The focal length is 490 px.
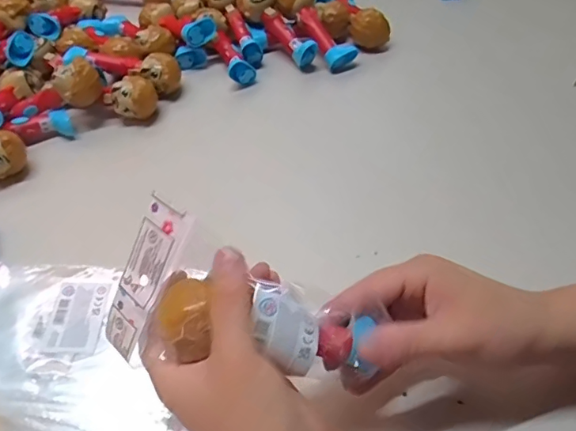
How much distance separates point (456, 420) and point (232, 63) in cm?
42.6

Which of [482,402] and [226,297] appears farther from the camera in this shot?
[482,402]

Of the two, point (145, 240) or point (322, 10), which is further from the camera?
point (322, 10)

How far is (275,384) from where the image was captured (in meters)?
0.237

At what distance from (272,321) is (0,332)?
231mm

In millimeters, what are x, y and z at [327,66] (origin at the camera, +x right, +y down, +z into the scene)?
(48, -180, 608)

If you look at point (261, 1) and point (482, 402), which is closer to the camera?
point (482, 402)

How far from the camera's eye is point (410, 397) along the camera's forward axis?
1.104 feet

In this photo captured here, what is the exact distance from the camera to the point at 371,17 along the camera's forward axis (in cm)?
59.7

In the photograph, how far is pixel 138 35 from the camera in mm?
588

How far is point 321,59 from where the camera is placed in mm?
611

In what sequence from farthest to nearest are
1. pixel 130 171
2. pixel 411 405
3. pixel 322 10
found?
pixel 322 10, pixel 130 171, pixel 411 405

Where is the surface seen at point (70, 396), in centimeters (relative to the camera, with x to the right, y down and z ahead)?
(-15.0, 12.5, 33.1)

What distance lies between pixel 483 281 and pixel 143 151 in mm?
405

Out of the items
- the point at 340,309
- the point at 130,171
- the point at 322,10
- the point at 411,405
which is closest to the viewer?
the point at 340,309

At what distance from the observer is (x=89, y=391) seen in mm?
332

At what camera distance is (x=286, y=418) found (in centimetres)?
23.4

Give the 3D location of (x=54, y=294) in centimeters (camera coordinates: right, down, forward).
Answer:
(-18.3, 6.2, 38.0)

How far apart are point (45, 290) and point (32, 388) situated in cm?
8.0

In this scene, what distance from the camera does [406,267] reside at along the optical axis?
0.299m

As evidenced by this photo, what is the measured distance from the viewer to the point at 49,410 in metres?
0.326

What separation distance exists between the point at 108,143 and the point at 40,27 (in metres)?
0.175

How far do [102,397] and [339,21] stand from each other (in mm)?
499
